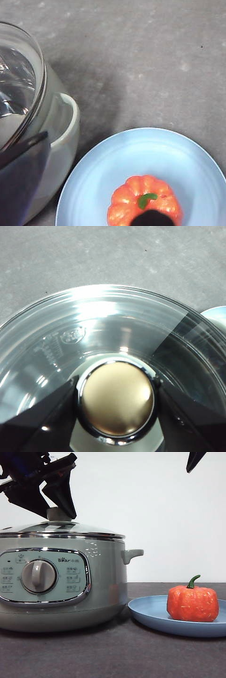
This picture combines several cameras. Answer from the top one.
Camera view: the plate at (204,197) left or right of the gripper? Use a full sentence.
With respect to the fingers, the plate at (204,197) is located on the right.
How far is the pumpkin at (143,209) from the end of the gripper fingers? I need it in centimetres. Reply in plain English.
Straight-line range from the fingertips to the pumpkin at (143,209): 17.1 centimetres.
How much distance separates the camera from the plate at (204,197)? I need it in centimetres. Use a full sentence.
The camera's distance to the plate at (204,197) comes out to 32.7 centimetres.
